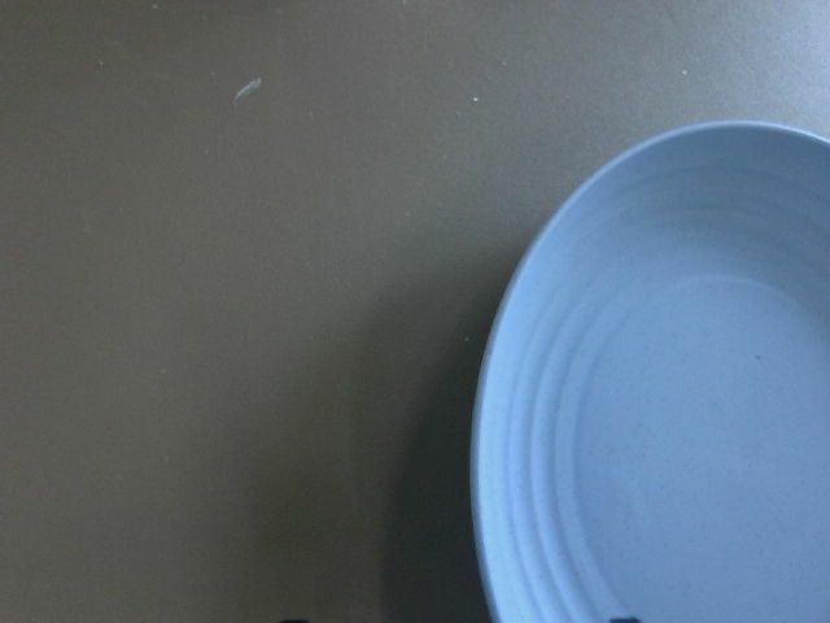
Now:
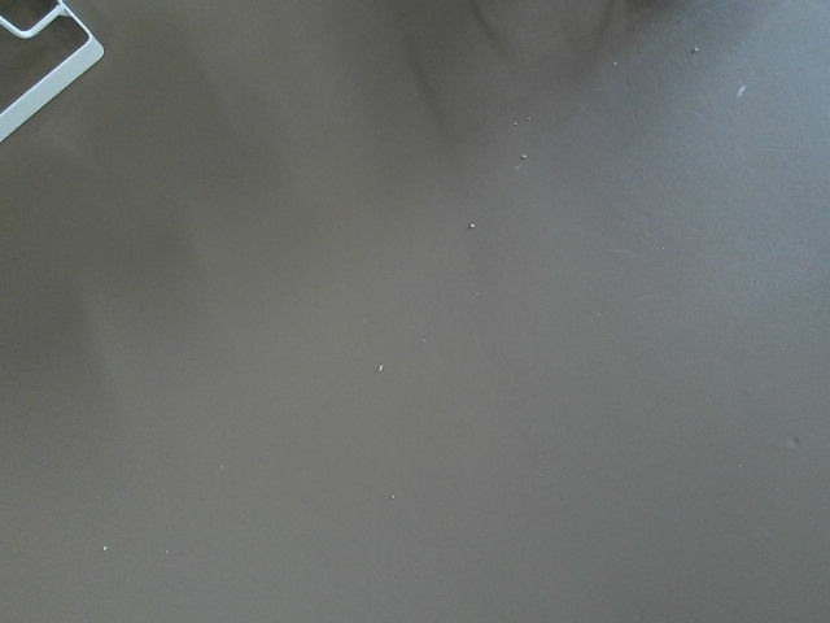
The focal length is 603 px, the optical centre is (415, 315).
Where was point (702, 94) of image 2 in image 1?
[165, 72]
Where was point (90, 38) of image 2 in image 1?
out of view
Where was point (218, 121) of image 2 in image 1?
out of view
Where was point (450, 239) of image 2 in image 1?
out of view
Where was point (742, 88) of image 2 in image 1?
[252, 85]
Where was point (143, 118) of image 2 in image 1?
out of view
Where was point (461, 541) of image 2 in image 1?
out of view
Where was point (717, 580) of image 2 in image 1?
out of view
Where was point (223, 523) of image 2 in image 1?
out of view
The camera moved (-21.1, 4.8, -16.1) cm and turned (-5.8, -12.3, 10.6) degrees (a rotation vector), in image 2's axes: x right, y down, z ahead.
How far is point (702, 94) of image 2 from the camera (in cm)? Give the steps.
Match in image 1: (165, 72)
Lens distortion: small
Without the rotation = (165, 72) rotated by (5.8, 12.3, -10.6) degrees = (255, 56)
Disparity in x = 255 - 702 = -447 px
Pixels from centre = 255 - 415 = -160 px
Depth = (focal length * move right - pixels from centre * move ahead) / disparity = (603 * (-21.1) - (-160) * (-16.1)) / (-447) = (-12723.3 - 2576) / (-447) = -15299.3 / (-447) = 34.2 cm
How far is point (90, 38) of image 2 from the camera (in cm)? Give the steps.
Match in image 1: out of view, so can't triangulate
Estimated depth: about 31.3 cm
